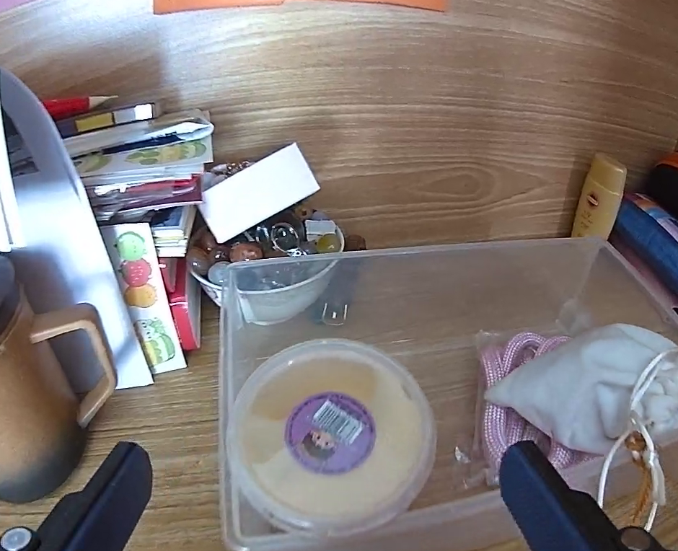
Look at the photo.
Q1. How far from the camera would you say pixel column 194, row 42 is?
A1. 264 millimeters

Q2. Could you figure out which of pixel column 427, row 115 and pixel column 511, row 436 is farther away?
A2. pixel column 427, row 115

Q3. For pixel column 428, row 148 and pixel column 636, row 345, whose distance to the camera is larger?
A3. pixel column 428, row 148

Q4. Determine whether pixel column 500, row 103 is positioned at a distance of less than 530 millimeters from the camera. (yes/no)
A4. yes

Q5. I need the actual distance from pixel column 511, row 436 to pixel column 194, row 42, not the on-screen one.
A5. 314 millimeters

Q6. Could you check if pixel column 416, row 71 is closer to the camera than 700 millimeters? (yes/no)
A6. yes

